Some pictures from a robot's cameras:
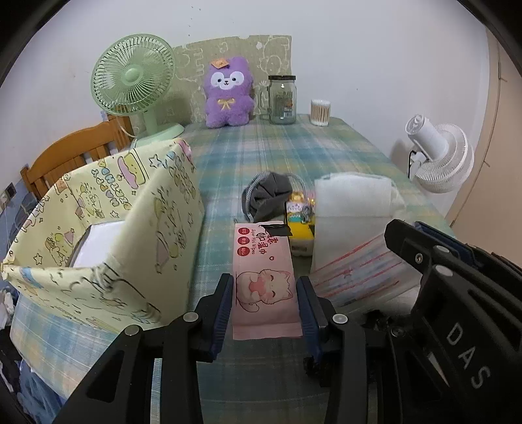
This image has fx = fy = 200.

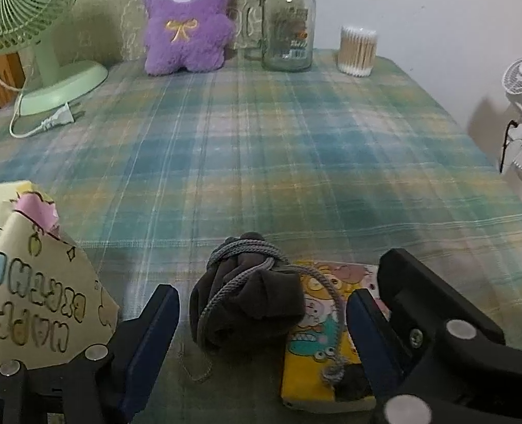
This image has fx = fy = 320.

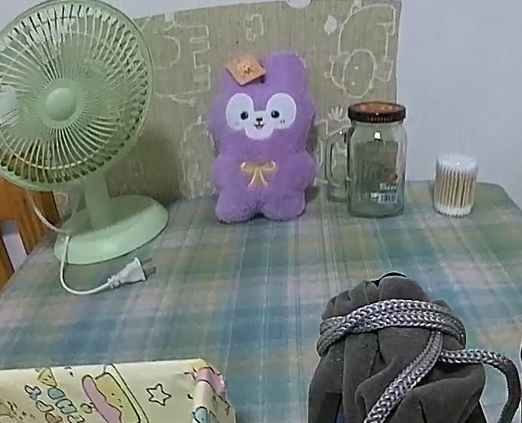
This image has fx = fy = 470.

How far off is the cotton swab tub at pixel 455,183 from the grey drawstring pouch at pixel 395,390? 523 millimetres.
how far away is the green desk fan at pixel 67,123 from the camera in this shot 471 millimetres.
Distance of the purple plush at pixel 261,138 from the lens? 587 millimetres.
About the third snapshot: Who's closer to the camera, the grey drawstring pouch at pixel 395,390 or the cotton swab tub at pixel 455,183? The grey drawstring pouch.
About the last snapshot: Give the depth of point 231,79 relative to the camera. 614 millimetres.
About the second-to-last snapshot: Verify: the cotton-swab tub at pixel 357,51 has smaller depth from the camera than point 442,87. Yes.
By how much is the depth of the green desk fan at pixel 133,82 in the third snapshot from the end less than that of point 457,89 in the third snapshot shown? 343 millimetres.
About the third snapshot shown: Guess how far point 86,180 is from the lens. 535 millimetres.
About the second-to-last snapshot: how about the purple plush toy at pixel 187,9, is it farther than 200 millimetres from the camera Yes.
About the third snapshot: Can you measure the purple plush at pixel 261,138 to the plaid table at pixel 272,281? 195 millimetres.
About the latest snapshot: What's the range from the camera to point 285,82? 607 millimetres.
